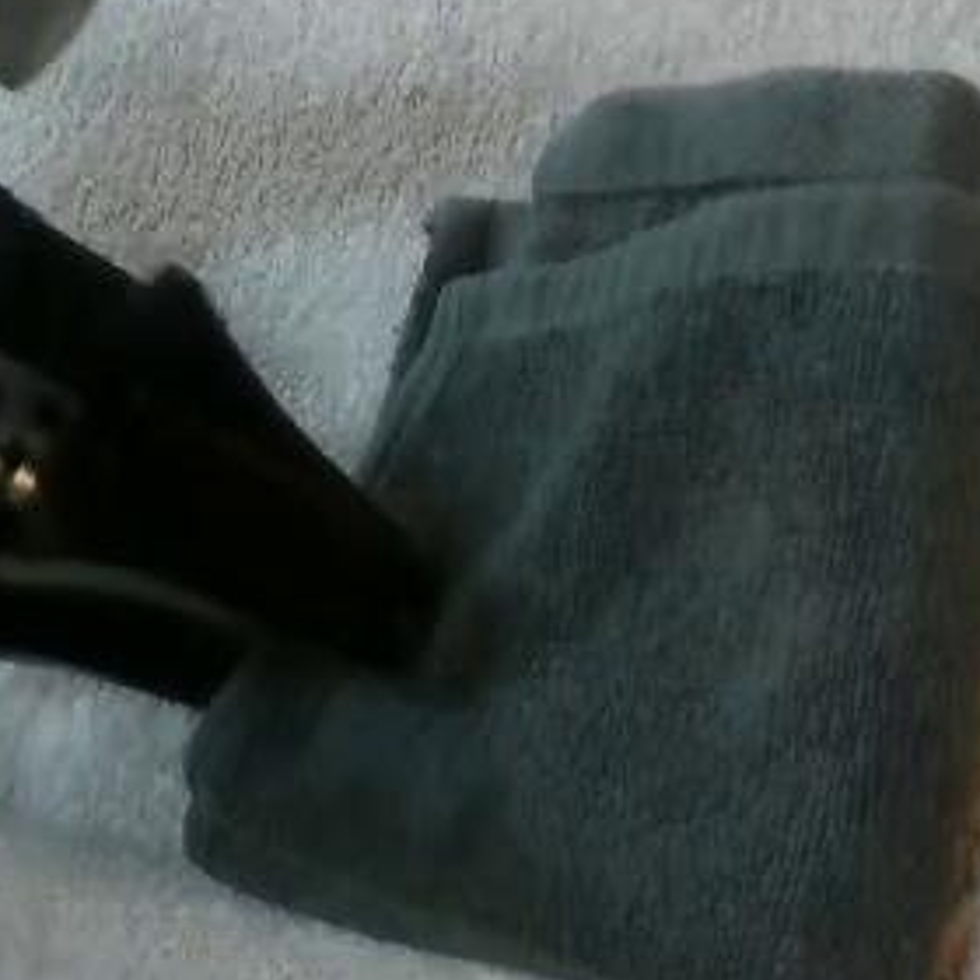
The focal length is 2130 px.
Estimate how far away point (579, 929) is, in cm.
33.8
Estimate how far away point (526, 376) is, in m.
0.363
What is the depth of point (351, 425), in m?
0.411
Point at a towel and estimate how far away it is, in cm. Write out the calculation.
Location: (694, 435)
Edge pixels: (551, 974), (673, 94)
Apparent size = √((673 - 551)² + (974 - 94)²) = 888 px
Physical size ≈ 15.5 cm
Depth = focal length × physical size / apparent size = 2130 × 15.5 / 888 = 37.2 cm
